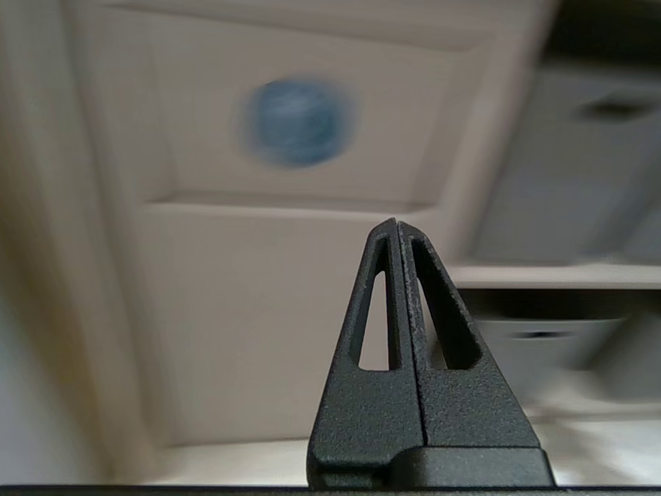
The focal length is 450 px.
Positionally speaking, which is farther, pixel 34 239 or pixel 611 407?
pixel 611 407

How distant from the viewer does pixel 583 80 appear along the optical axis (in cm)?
45.3

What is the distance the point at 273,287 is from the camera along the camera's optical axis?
60.2 centimetres

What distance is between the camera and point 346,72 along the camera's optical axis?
16.27 inches

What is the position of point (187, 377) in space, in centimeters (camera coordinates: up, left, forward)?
(-21.1, 23.1, 73.4)

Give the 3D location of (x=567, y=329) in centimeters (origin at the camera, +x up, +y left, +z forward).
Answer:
(-14.6, -42.3, 76.9)

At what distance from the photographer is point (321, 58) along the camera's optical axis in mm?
402

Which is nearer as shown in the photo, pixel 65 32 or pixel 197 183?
pixel 65 32

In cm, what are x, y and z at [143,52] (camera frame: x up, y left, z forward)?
(16.4, 15.6, 38.5)

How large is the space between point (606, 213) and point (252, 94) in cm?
49.9

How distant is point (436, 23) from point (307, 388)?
0.611 m

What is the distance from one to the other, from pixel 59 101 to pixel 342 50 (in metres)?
0.248

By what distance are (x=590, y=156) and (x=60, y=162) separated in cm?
57.0

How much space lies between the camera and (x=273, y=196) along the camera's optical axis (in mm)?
516

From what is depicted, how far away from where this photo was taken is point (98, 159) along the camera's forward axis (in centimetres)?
45.2

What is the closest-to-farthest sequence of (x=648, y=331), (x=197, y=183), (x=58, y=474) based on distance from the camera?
(x=197, y=183) < (x=58, y=474) < (x=648, y=331)

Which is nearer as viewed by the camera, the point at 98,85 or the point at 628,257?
the point at 98,85

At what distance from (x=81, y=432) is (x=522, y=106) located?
0.740 m

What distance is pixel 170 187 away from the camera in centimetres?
49.8

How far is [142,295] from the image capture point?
59.4cm

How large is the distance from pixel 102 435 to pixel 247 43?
2.097 ft

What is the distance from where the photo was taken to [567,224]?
611 millimetres

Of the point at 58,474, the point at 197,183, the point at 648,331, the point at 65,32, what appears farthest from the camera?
the point at 648,331
